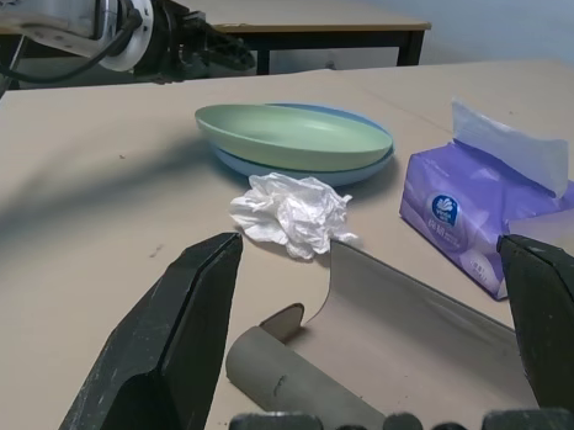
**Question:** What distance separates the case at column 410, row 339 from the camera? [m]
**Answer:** 0.264 meters

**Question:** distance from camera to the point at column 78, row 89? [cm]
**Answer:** 64.2 centimeters

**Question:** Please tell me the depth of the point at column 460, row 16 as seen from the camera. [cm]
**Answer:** 173.3 centimeters

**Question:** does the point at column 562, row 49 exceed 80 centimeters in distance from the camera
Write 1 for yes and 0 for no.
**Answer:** 1

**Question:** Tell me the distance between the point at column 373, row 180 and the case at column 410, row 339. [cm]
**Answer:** 22.9 centimeters

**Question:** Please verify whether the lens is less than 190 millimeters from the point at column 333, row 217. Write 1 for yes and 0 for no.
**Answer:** 0

